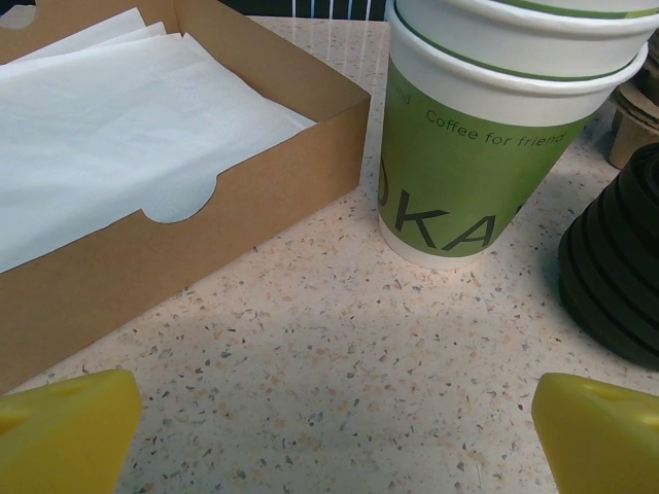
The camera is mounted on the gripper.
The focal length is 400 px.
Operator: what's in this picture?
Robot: A speckled countertop with an open brown box of white paper sheets, a stack of green and white paper cups, and a stack of black ridged items at the right edge, seen between two yellow gripper fingers.
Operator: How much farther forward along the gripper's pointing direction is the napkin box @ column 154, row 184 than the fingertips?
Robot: 13.0 cm
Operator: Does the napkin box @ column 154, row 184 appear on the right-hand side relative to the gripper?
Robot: No
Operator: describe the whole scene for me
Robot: The camera looks down at a pale speckled counter, with yellow gripper tips in the two lower corners. An open box holding white paper sheets is on the left, and stacked paper cups with a green band stand to the right of it. Further right there's a stack of black ridged items, with some brown ones partly visible behind.
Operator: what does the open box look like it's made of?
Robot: It looks like brown cardboard.
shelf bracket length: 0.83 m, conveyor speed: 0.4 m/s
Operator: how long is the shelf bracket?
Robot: The shelf bracket is 0.83 m long.
